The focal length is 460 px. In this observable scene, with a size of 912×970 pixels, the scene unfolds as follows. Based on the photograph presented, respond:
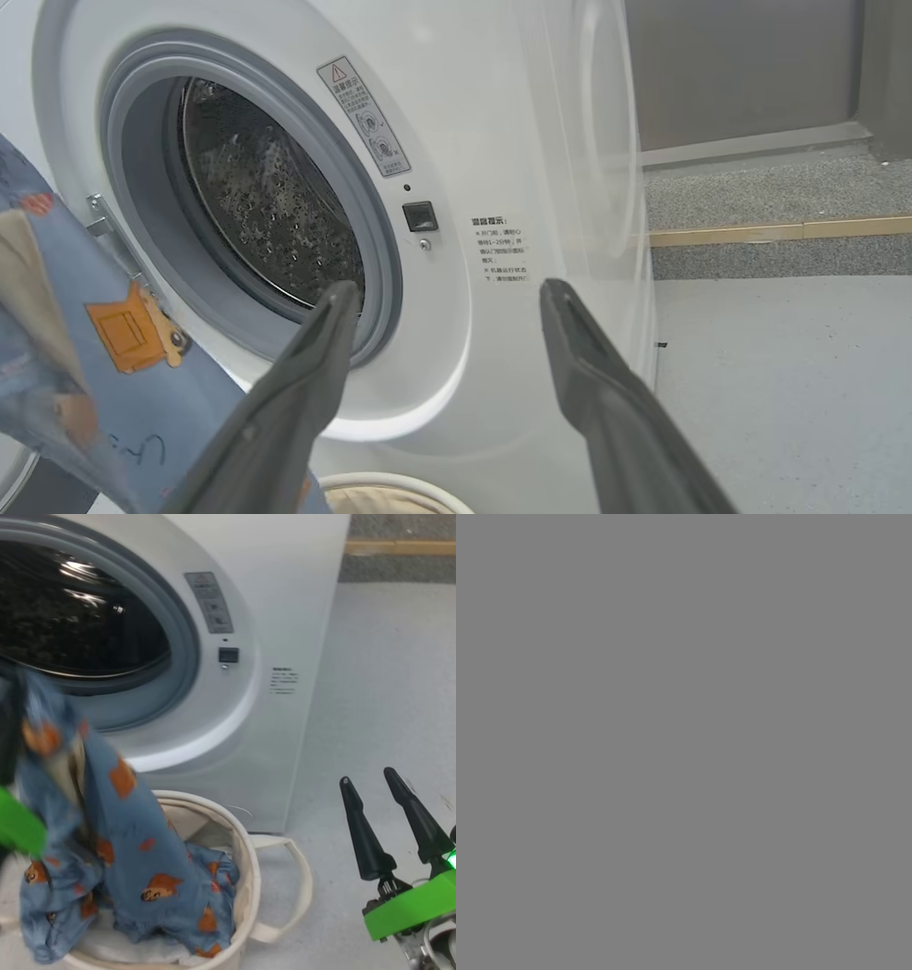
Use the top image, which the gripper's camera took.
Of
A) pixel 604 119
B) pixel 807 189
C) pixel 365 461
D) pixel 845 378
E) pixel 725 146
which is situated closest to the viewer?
pixel 604 119

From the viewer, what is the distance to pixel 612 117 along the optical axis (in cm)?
42.9

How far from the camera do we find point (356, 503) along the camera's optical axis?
1.605 feet

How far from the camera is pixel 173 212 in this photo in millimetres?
491

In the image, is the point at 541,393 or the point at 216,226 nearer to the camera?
the point at 541,393

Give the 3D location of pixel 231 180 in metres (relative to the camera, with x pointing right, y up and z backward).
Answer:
(-0.277, 0.093, -0.544)

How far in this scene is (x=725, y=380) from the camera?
2.356 feet

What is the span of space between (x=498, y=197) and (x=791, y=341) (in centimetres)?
72.9

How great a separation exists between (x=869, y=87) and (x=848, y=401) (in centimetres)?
68.9

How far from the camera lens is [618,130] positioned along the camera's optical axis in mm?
457

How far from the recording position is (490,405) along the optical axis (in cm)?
37.3

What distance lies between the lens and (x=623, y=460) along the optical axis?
7.0 centimetres

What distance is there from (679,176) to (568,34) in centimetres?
90.8

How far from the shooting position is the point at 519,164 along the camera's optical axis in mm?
252

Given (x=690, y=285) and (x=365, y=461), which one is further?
(x=690, y=285)

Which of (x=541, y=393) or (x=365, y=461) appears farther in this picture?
(x=365, y=461)

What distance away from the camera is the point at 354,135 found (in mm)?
304

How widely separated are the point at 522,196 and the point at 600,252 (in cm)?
13.9

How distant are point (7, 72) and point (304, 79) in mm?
351

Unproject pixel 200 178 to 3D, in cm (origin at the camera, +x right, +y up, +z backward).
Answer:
(-29.9, 9.2, -51.6)

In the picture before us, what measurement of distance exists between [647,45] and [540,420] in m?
0.981

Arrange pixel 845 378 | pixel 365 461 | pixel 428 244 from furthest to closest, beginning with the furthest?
1. pixel 845 378
2. pixel 365 461
3. pixel 428 244

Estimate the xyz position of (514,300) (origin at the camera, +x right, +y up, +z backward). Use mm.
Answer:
(38, -29, -304)
